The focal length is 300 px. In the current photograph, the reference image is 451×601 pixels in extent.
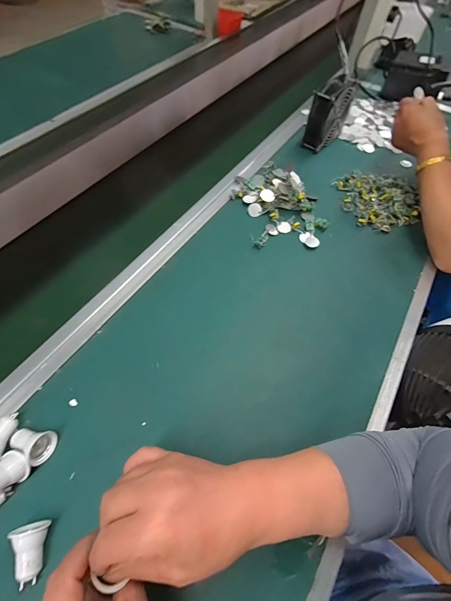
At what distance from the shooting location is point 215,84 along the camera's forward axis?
79.0cm

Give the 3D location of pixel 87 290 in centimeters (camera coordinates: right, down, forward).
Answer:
(-22.5, -1.6, 49.5)

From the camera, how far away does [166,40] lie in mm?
1079

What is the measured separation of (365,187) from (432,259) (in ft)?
0.638

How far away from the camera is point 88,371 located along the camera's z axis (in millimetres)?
397

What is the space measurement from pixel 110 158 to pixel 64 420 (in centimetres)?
45.7

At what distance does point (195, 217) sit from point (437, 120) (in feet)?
1.474

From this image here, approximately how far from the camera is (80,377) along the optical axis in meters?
0.393

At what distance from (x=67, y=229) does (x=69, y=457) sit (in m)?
0.346

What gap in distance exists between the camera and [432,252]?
507 millimetres

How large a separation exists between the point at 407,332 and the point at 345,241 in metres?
0.189

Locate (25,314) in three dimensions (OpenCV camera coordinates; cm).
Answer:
(-29.1, 2.0, 44.5)

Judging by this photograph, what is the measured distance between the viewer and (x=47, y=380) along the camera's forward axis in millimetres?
389

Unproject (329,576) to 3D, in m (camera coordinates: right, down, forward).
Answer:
(0.102, 0.270, 0.299)

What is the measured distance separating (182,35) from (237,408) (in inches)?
51.15

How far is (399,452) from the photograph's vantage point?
29.1 centimetres

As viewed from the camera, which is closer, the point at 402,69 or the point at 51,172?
the point at 51,172

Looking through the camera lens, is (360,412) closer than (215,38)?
Yes

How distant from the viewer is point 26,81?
91.4 centimetres

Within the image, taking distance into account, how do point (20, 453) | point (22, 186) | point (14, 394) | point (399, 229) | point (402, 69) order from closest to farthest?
point (20, 453), point (14, 394), point (22, 186), point (399, 229), point (402, 69)

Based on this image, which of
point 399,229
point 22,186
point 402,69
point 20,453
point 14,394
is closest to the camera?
point 20,453

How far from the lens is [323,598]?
0.950ft
